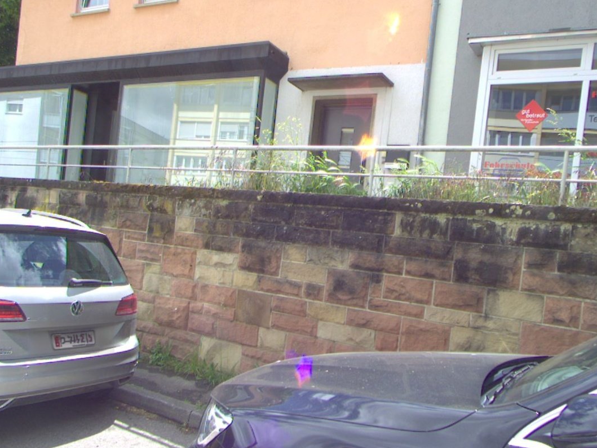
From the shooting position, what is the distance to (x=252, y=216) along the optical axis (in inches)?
212

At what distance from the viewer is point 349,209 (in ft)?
15.9

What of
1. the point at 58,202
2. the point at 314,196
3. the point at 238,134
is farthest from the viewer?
the point at 238,134

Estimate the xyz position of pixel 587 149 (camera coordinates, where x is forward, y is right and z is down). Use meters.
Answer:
(4.38, 2.28, -0.56)

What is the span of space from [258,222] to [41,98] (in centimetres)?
951

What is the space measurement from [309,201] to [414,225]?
3.38 ft

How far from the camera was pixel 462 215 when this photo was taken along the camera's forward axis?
4281 millimetres

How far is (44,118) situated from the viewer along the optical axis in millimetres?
12715

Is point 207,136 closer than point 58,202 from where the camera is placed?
No

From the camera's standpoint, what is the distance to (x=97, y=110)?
12.7 metres

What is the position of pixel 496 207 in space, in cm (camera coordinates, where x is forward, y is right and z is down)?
(410, 147, -11)

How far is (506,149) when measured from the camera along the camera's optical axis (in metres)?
4.31

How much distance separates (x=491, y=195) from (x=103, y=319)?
10.5 feet

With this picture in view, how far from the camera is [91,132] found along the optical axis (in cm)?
1258

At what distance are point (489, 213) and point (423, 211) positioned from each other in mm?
515

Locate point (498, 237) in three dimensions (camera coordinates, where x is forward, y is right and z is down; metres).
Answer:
(4.15, 1.51, 0.10)

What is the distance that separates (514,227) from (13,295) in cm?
355

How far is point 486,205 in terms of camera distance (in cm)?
417

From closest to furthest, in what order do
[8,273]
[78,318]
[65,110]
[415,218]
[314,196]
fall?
[8,273], [78,318], [415,218], [314,196], [65,110]

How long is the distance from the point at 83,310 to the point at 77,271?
0.28 meters

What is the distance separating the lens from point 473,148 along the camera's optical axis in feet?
14.7

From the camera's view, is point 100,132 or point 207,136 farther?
point 100,132

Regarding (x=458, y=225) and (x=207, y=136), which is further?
(x=207, y=136)
